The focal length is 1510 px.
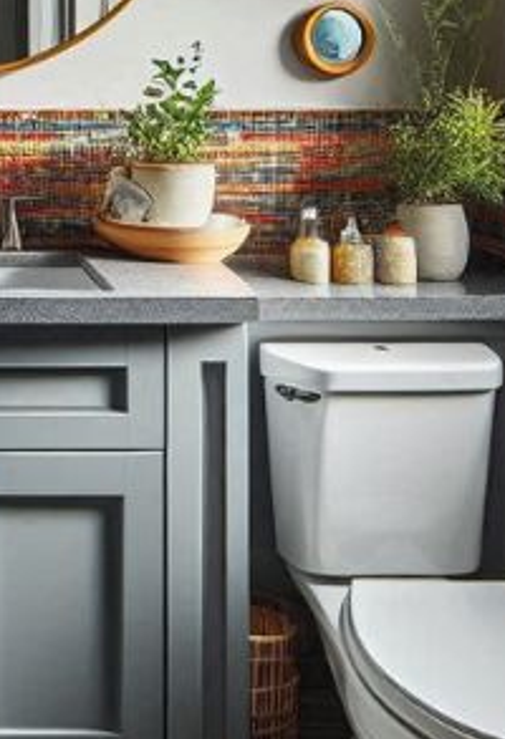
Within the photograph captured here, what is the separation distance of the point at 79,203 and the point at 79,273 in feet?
0.88

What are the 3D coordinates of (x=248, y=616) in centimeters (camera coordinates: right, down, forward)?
(-1, 41, 259)

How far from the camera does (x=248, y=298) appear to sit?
2.37 meters

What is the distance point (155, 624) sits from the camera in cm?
246

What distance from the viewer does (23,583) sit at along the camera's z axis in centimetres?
245

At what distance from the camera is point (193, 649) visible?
2.48 meters

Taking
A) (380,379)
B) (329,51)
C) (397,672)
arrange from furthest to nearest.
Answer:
(329,51)
(380,379)
(397,672)

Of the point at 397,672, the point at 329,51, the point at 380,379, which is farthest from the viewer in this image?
the point at 329,51

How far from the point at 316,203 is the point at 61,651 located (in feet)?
3.50

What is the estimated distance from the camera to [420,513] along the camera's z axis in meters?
2.53

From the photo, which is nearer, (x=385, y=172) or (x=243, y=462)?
(x=243, y=462)

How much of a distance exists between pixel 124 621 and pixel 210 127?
1.04m

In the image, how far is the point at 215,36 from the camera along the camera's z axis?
9.77ft

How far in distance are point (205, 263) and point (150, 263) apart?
0.10 meters

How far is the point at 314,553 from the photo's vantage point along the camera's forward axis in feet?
8.30

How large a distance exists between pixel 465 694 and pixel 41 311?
2.79 ft

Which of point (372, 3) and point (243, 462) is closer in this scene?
point (243, 462)

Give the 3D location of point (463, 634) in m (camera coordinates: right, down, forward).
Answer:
(0.28, 0.35, 2.14)

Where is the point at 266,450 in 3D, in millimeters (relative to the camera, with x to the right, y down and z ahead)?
(23, 139, 2710)

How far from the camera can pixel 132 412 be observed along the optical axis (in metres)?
2.42

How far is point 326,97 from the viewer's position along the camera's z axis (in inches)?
120

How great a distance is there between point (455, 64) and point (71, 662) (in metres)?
1.39
